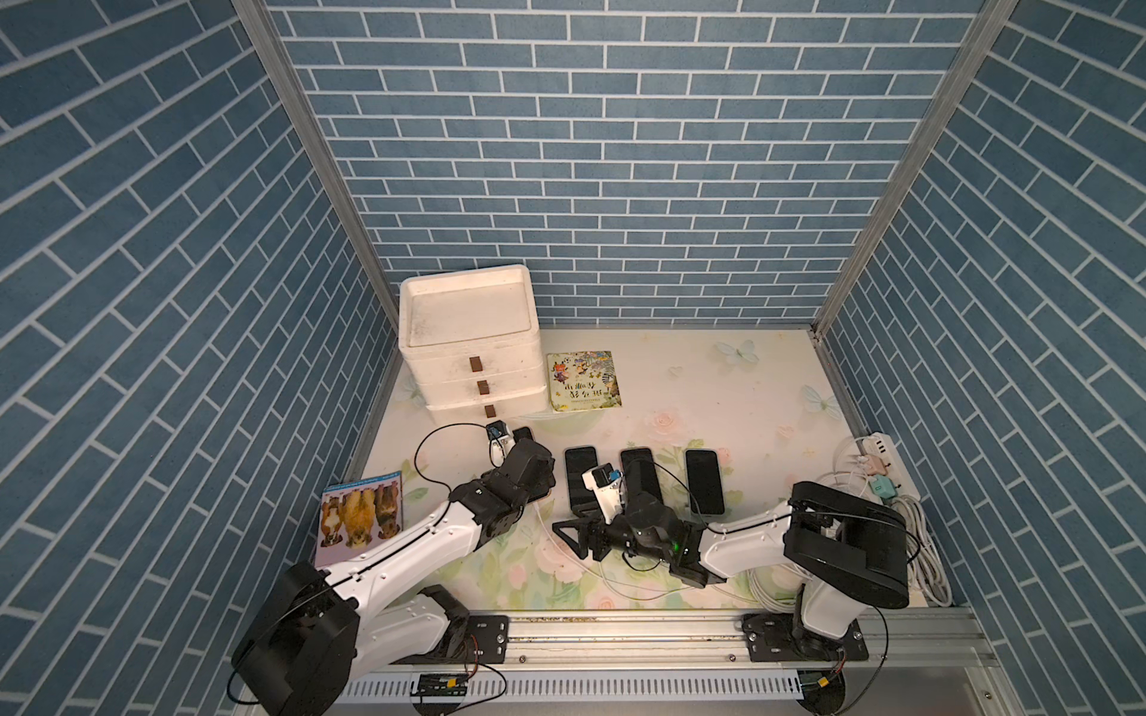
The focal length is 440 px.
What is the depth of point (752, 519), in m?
0.570
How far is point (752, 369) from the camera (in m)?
1.157
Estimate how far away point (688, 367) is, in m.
1.154
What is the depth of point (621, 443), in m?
1.003
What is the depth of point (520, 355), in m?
0.891
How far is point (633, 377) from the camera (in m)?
1.122
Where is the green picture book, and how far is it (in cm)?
(584, 380), 111.4 cm
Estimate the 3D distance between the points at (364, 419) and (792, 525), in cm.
98.9
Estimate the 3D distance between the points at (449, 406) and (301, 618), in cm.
53.5
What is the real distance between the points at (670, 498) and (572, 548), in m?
0.274
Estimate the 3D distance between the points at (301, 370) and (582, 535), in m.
0.615
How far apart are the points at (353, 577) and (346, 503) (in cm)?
52.6
